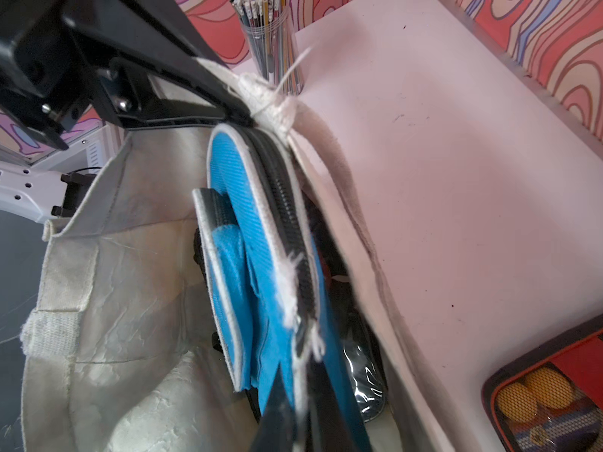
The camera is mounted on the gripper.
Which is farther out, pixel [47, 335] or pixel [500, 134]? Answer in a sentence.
Of pixel [47, 335] and pixel [500, 134], the one with the larger depth is pixel [500, 134].
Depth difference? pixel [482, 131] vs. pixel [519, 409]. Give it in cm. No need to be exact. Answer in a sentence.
Pixel [482, 131] sits deeper in the scene than pixel [519, 409], by 13 centimetres.
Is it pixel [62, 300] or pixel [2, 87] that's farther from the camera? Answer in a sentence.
Measured from the camera, the farther of pixel [62, 300] and pixel [2, 87] is pixel [62, 300].
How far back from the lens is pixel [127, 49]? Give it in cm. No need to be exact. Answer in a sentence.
Pixel [127, 49] sits 11 centimetres from the camera.
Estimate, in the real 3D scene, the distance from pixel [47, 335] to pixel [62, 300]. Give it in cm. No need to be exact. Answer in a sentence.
The straight-line distance between pixel [47, 335] and pixel [62, 300] is 3 centimetres.
